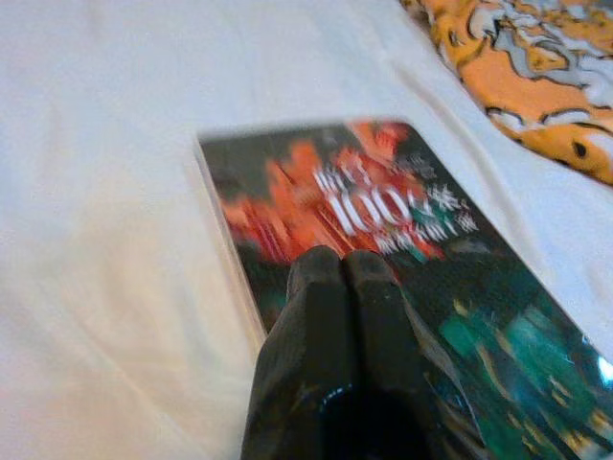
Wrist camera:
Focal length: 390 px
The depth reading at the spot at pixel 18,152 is 19.9 cm.
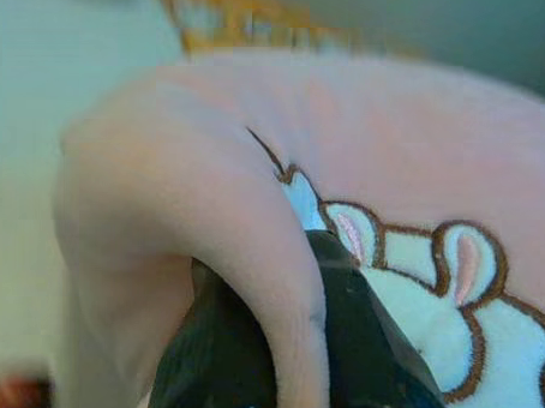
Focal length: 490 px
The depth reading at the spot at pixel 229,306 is 6.2 cm.
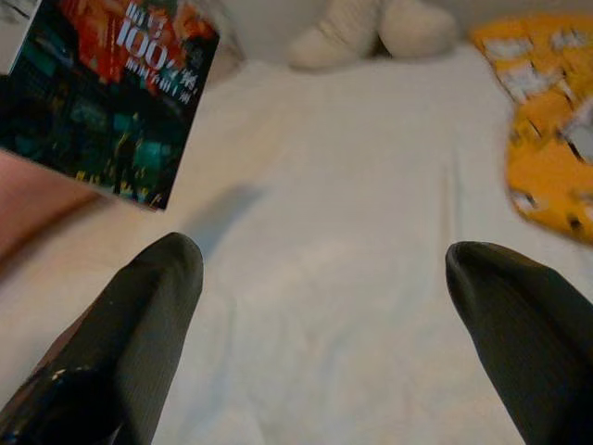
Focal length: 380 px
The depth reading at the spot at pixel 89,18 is 28.1 cm.
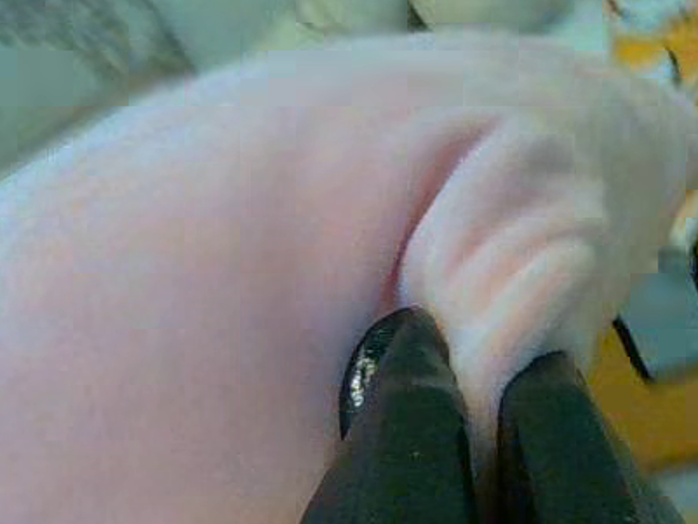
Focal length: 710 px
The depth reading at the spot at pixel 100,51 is 122.3 cm.
